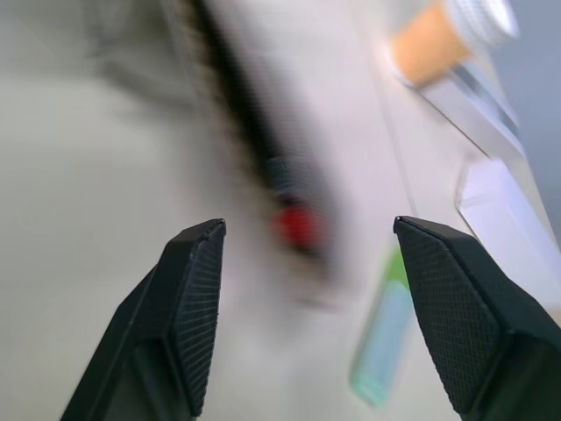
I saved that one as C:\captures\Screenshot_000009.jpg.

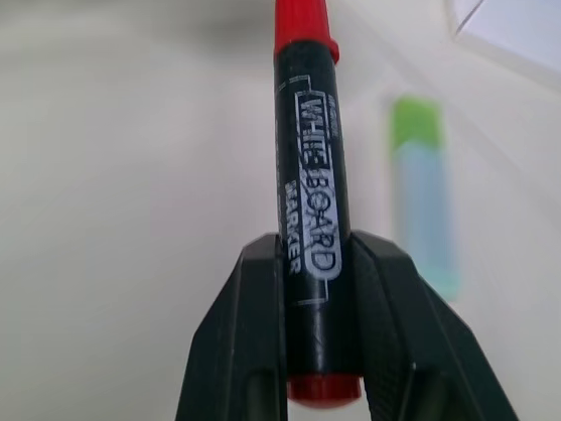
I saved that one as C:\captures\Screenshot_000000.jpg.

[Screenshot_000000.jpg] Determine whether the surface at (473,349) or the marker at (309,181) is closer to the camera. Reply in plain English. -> I'd say the surface at (473,349).
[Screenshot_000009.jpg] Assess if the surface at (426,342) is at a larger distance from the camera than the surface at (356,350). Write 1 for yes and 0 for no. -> 0
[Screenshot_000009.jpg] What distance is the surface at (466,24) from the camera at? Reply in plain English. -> 31.3 centimetres, roughly.
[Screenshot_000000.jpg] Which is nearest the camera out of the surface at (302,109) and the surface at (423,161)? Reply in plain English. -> That would be the surface at (302,109).
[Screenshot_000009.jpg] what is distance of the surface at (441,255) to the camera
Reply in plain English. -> Roughly 7.4 centimetres.
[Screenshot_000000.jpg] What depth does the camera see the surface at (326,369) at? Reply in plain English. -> Maybe 7.4 centimetres.
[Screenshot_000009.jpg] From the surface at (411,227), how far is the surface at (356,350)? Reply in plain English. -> Just about 15.5 centimetres.
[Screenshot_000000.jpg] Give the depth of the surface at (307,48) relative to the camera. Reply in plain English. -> I'd estimate 10.8 centimetres.
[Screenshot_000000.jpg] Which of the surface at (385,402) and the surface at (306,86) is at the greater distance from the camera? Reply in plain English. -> The surface at (306,86) is deeper.
